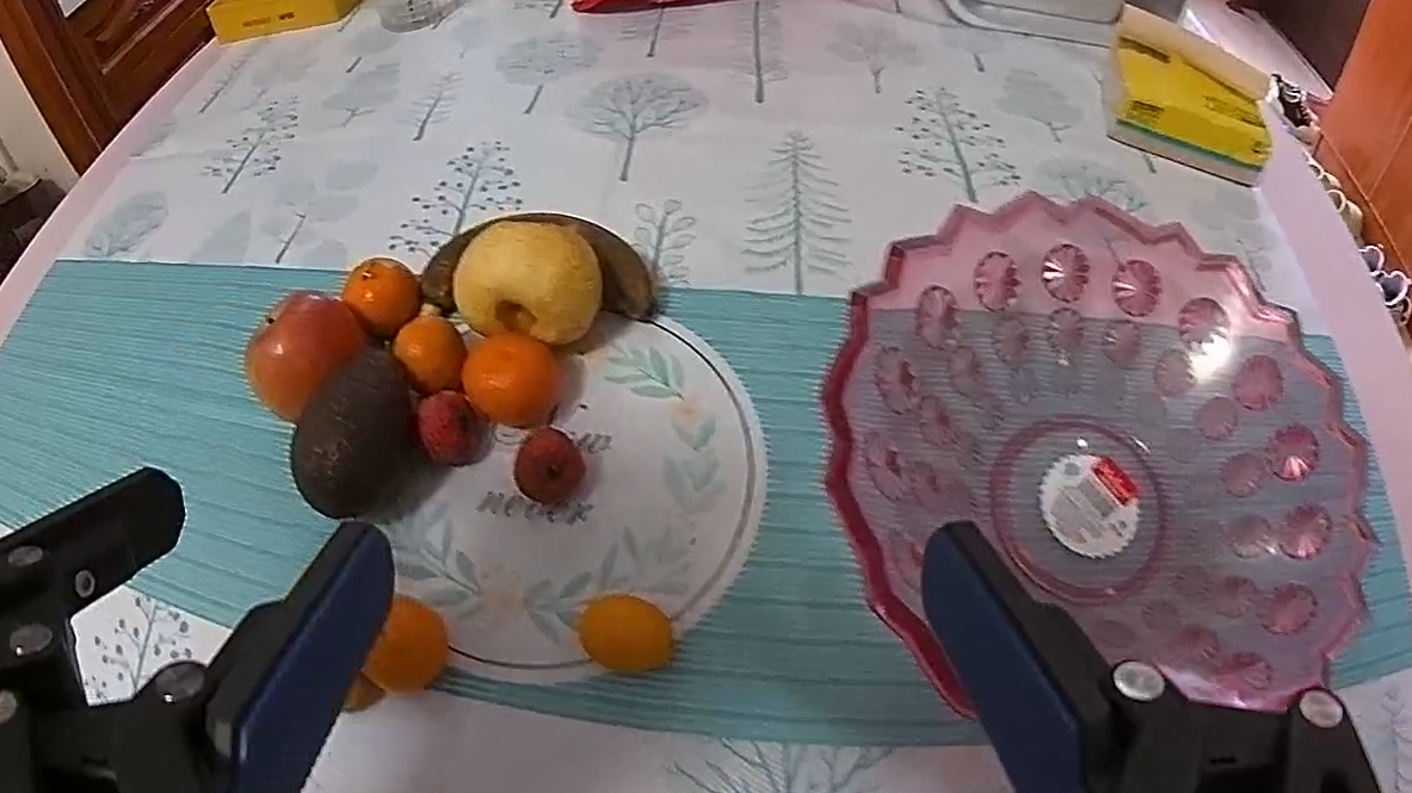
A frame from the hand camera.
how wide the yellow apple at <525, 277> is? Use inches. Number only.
2.8
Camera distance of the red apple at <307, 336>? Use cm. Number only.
32.8
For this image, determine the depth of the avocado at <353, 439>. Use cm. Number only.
29.4
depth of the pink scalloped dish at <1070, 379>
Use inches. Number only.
12.8
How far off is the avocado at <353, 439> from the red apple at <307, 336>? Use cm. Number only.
6.8
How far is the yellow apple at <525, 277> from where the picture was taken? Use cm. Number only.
33.2
